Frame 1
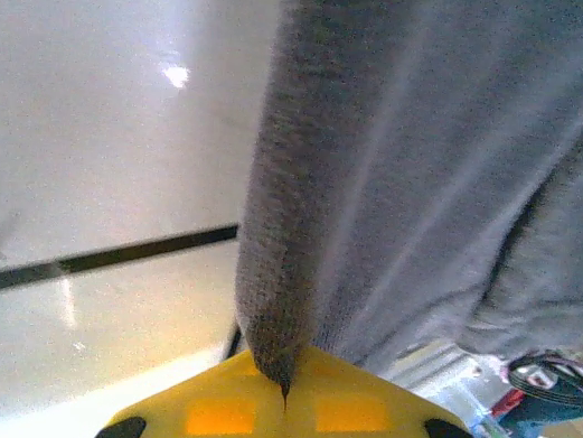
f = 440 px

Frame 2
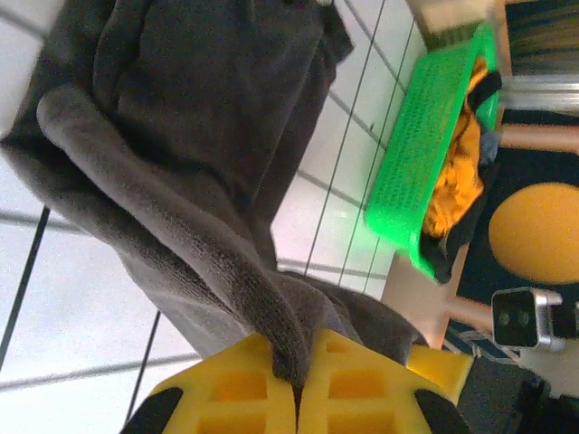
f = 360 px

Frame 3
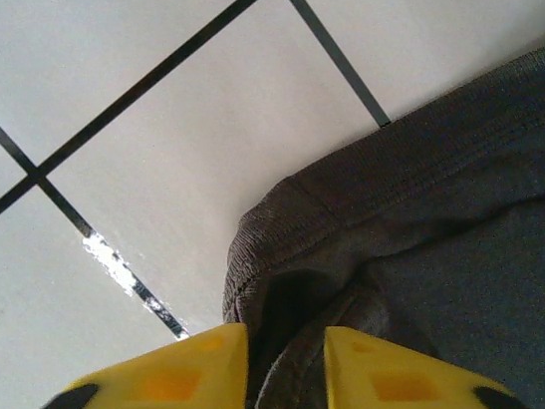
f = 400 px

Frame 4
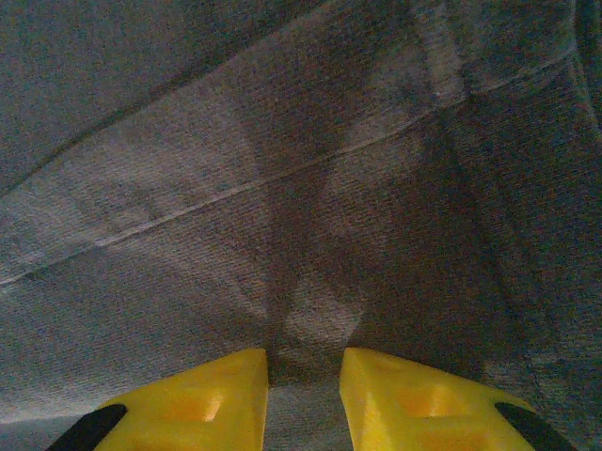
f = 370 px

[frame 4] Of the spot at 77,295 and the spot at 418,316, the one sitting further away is the spot at 77,295.
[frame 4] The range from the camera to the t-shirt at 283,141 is eight centimetres.
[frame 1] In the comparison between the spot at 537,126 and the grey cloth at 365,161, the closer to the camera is the grey cloth at 365,161.
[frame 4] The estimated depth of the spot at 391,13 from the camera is seven centimetres.
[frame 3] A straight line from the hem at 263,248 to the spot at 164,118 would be five centimetres long.
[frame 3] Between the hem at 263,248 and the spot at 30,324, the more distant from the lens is the spot at 30,324.
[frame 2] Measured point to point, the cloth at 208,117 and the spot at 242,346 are twenty-two centimetres apart.
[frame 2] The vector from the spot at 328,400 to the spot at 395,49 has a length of fifty-five centimetres.
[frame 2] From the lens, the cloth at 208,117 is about twenty-seven centimetres away.
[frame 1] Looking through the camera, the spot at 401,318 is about fifteen centimetres away.
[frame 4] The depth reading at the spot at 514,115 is seven centimetres.
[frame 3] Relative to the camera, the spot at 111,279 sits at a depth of fourteen centimetres.
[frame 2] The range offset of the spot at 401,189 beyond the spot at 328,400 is forty-four centimetres.
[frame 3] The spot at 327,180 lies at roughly thirteen centimetres from the camera.
